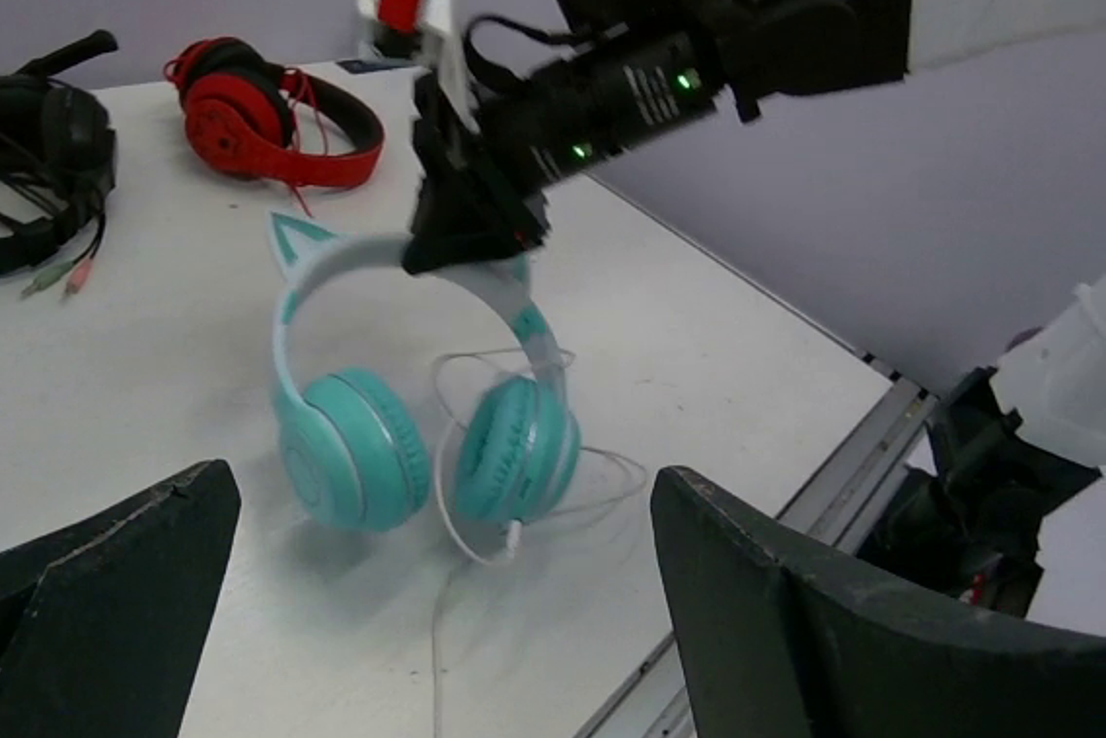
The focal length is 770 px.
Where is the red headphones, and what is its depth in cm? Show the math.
Pixel: (238, 113)
Edge pixels: (166, 75), (370, 173)
Size in pixels = √((370 − 166)² + (173 − 75)²) = 226 px
Actual size ≈ 19.4 cm
Distance from the camera = focal length × actual size / size in pixels = 770 × 19.4 / 226 = 66.1 cm
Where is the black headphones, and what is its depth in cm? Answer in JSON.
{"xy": [22, 129], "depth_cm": 56.0}
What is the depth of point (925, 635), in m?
0.07
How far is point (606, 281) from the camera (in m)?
0.71
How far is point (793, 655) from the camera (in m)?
0.08
